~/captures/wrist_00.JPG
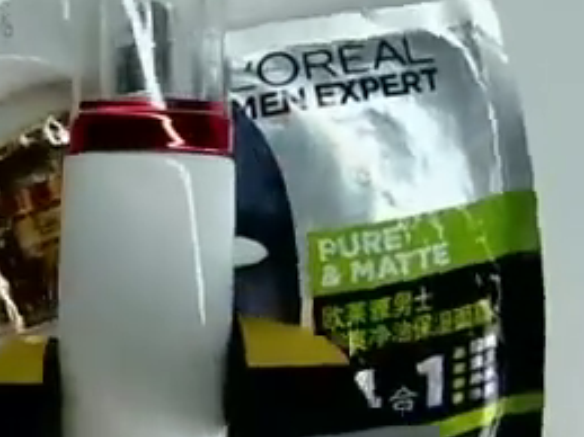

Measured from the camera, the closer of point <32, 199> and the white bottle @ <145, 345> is the white bottle @ <145, 345>.
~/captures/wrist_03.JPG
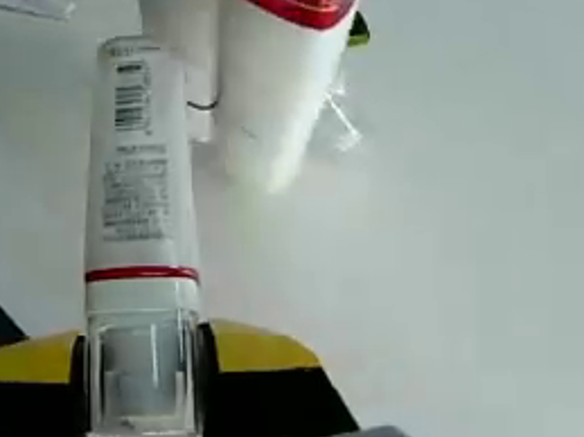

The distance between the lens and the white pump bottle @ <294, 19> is 0.134 metres.
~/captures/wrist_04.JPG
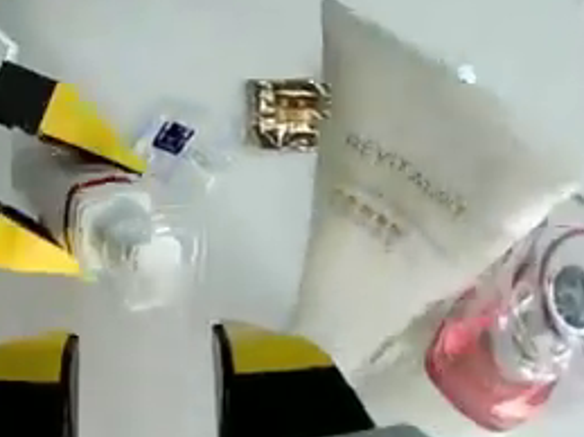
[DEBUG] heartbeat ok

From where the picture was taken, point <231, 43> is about 0.344 metres away.
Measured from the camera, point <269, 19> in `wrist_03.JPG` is 0.137 metres away.
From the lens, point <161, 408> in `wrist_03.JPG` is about 0.102 metres away.
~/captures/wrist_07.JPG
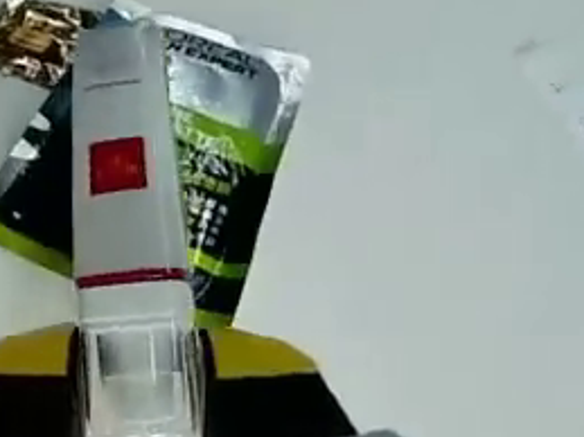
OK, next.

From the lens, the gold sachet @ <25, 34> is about 0.208 metres away.
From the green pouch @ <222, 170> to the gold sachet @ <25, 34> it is 0.131 metres.
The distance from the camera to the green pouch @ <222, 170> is 0.209 metres.
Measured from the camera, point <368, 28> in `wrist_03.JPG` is 0.305 metres away.
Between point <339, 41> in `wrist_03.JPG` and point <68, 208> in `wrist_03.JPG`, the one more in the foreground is point <339, 41> in `wrist_03.JPG`.
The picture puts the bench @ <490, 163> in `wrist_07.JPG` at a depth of 0.273 metres.
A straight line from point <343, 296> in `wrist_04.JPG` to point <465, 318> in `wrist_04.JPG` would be 0.043 metres long.
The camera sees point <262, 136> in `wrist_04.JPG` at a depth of 0.300 metres.
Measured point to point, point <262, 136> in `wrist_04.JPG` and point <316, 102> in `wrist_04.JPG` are 0.046 metres apart.
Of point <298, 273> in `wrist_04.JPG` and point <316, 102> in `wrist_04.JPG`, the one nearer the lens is point <298, 273> in `wrist_04.JPG`.
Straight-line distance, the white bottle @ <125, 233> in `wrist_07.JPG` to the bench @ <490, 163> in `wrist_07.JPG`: 0.234 metres.
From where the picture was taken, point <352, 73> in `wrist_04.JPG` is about 0.091 metres away.
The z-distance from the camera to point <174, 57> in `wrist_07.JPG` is 0.229 metres.
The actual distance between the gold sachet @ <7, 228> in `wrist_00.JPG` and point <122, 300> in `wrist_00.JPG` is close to 0.069 metres.
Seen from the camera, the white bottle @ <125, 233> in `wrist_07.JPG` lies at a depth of 0.107 metres.
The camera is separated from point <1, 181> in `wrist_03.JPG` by 0.214 metres.
